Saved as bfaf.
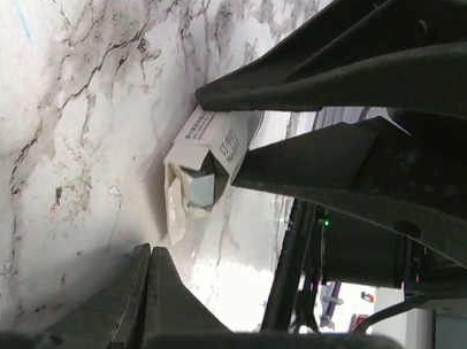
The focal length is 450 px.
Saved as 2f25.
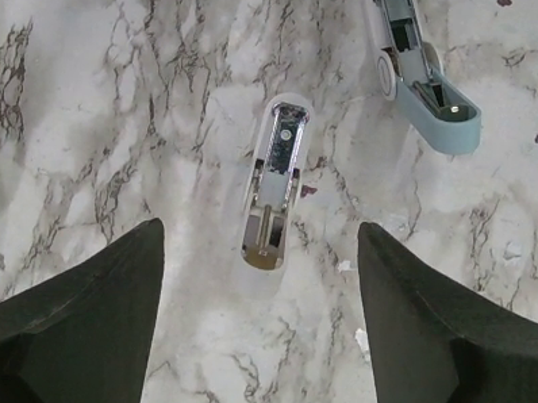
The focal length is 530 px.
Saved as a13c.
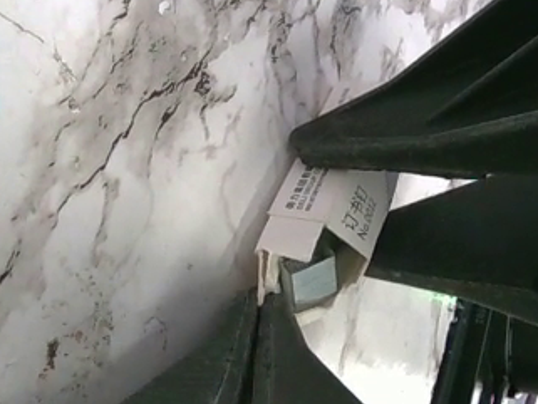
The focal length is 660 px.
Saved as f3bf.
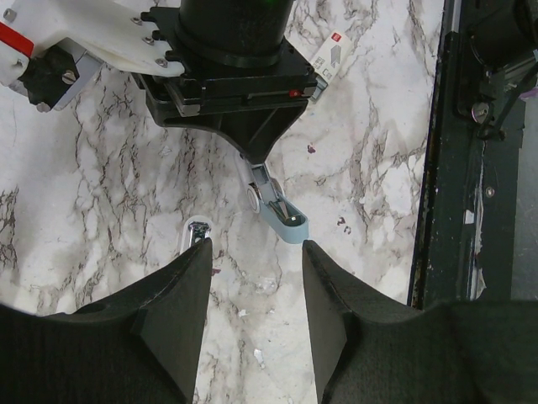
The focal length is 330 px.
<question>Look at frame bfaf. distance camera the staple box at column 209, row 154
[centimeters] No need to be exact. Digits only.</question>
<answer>16</answer>
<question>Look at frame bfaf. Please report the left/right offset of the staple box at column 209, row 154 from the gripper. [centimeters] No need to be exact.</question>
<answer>right 2</answer>
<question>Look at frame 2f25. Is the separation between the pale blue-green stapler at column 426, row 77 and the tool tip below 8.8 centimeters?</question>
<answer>No</answer>
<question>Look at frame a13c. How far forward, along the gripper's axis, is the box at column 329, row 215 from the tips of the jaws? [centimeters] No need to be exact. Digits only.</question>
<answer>2</answer>
